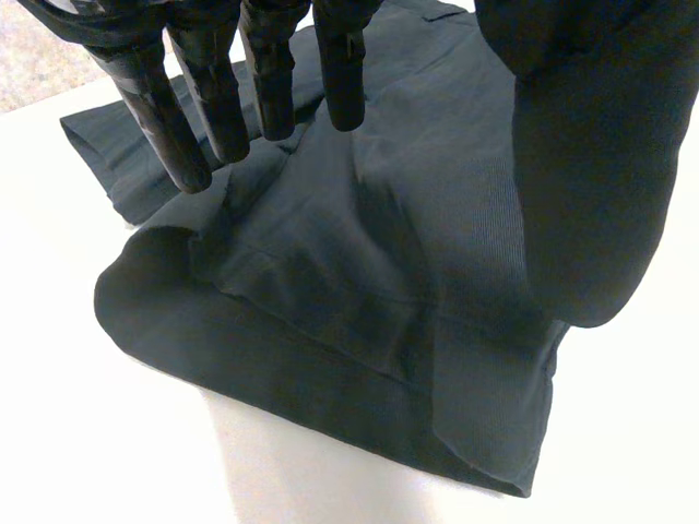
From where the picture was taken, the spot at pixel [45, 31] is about 0.628 metres away.
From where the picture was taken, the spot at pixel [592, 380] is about 0.273 metres away.
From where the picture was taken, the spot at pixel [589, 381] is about 0.272 metres away.
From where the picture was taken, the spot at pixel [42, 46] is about 0.633 metres away.
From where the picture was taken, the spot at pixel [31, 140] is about 0.544 metres away.
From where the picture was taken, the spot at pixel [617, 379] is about 0.272 metres away.
